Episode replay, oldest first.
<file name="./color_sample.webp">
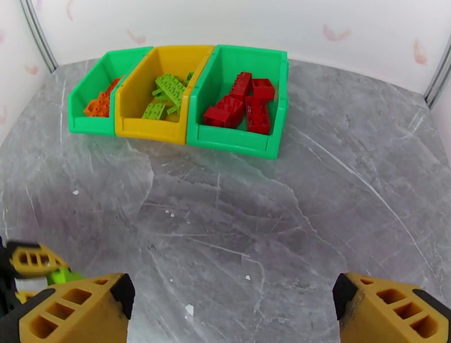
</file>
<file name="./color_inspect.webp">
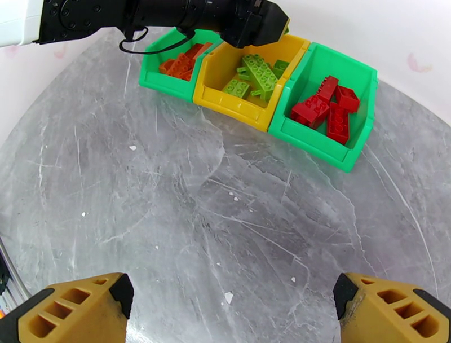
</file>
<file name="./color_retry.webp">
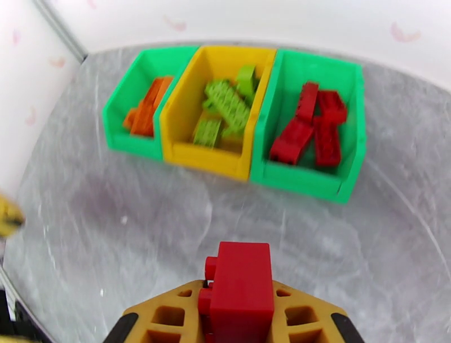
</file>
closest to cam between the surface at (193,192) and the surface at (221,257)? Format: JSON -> {"value": "surface at (221,257)"}
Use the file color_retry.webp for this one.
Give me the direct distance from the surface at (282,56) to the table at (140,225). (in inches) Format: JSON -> {"value_in": 12.2}
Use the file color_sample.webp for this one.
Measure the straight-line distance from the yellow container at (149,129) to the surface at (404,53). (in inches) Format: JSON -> {"value_in": 22.1}
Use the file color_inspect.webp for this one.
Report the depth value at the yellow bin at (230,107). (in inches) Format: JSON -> {"value_in": 12.4}
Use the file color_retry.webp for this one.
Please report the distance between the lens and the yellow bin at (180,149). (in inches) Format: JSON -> {"value_in": 11.8}
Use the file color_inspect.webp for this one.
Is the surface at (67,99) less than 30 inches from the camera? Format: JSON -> {"value": true}
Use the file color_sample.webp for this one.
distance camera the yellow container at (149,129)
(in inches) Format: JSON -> {"value_in": 12.4}
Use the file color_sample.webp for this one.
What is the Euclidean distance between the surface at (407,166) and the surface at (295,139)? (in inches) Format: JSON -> {"value_in": 8.1}
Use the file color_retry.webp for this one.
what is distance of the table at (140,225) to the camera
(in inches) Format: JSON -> {"value_in": 12.6}
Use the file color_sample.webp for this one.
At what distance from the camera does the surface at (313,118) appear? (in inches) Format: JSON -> {"value_in": 14.4}
